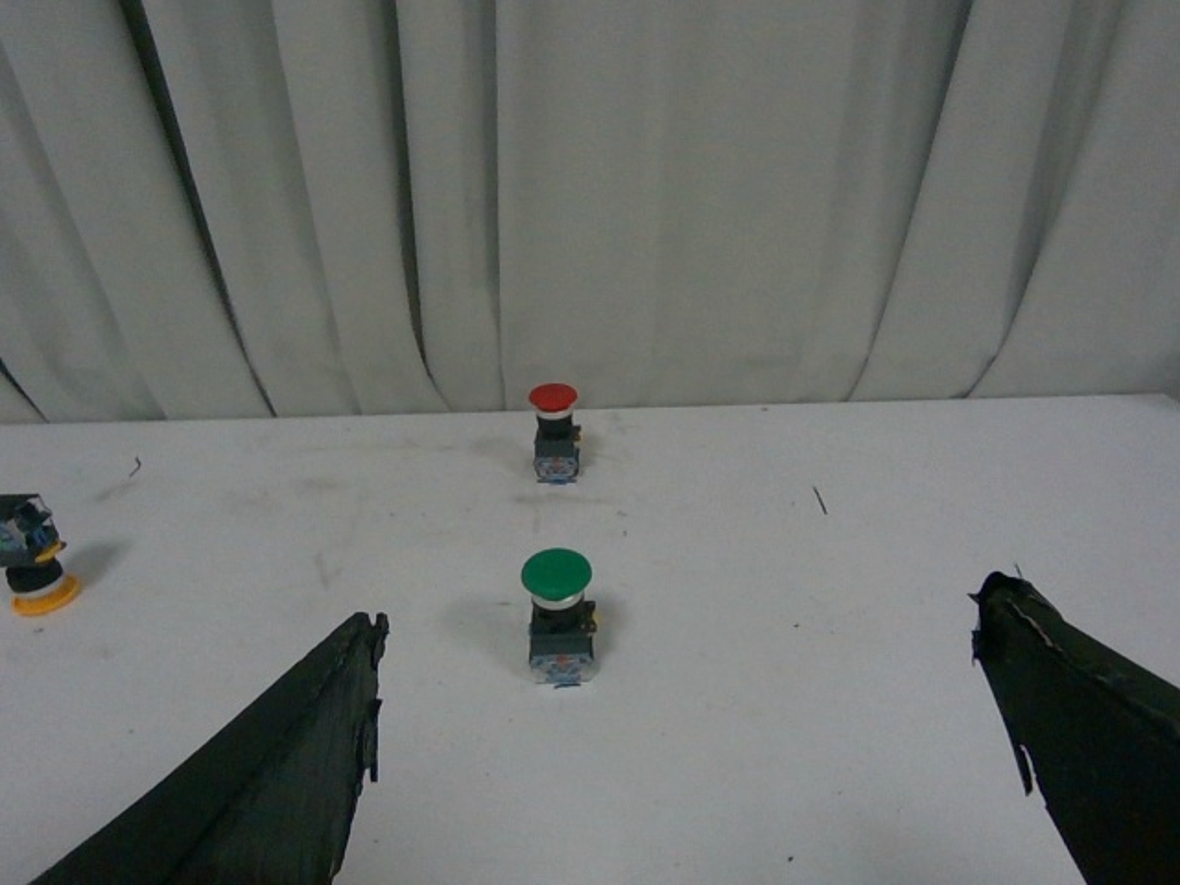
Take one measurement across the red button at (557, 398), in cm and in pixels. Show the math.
Real size: about 3.6 cm
Opposite edges: (530, 398), (576, 398)
Apparent size = 576 - 530 = 46 px
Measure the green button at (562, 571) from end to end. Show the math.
Real size: about 3.6 cm
Opposite edges: (523, 585), (588, 563)
Apparent size = sqrt((588 - 523)^2 + (585 - 563)^2) = 69 px
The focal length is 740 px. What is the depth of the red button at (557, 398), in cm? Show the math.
Distance from the camera = focal length * real size / apparent size = 740 * 3.6 / 46 = 57.9 cm
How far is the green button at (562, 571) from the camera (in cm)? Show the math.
Distance from the camera = focal length * real size / apparent size = 740 * 3.6 / 69 = 38.6 cm
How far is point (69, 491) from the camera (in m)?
0.620
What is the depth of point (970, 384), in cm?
70.2
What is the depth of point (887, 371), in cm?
68.9
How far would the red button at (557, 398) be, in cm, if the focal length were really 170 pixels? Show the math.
Distance from the camera = focal length * real size / apparent size = 170 * 3.6 / 46 = 13.3 cm
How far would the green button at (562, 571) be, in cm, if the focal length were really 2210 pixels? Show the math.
Distance from the camera = focal length * real size / apparent size = 2210 * 3.6 / 69 = 115.3 cm
